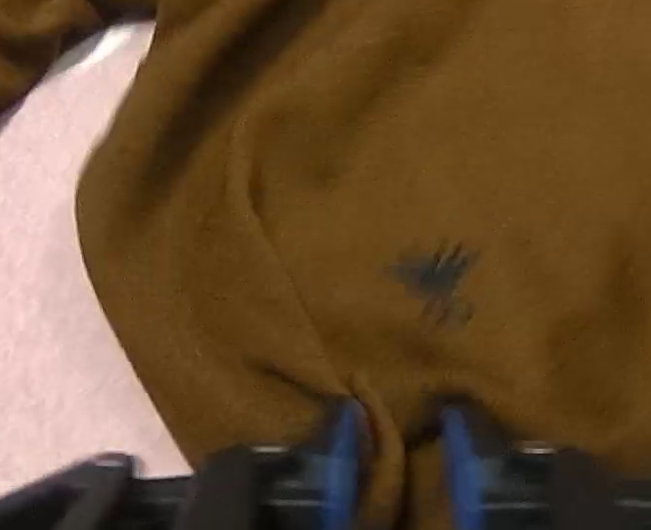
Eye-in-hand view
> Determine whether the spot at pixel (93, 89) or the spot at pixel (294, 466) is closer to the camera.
The spot at pixel (294, 466)
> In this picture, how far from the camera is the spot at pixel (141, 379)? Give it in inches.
6.8 inches
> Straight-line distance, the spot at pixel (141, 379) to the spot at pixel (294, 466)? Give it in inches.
3.1 inches
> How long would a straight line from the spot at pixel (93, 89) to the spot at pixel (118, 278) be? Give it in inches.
3.3 inches
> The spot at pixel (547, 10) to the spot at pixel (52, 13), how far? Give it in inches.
6.6 inches
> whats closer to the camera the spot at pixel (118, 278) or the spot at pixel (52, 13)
The spot at pixel (118, 278)
